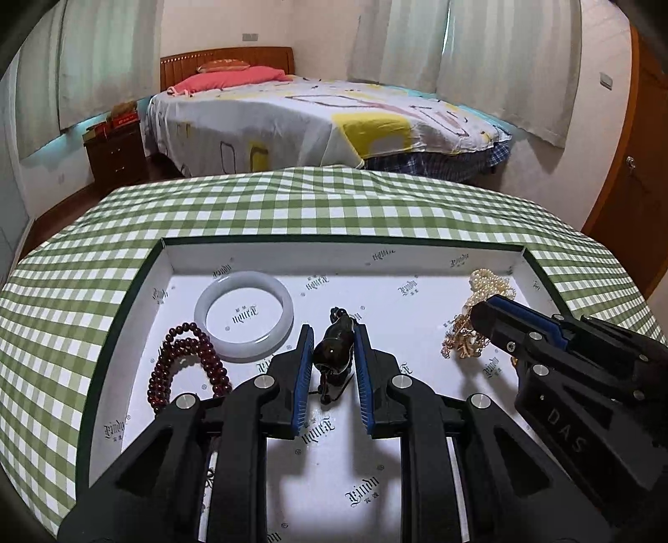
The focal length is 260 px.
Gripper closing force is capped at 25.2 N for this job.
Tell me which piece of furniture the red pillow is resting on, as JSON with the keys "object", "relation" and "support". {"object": "red pillow", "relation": "on", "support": "bed"}
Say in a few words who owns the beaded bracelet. Can't tell from the photo.
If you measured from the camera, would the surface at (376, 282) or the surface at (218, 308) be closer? the surface at (218, 308)
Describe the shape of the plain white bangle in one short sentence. It is a round, open ring.
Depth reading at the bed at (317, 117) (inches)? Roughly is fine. 15 inches
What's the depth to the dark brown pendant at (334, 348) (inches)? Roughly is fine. 4 inches
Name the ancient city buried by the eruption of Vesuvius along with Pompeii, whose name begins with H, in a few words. Herculaneum
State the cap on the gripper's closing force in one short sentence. The closing force is capped at 25.2 N.
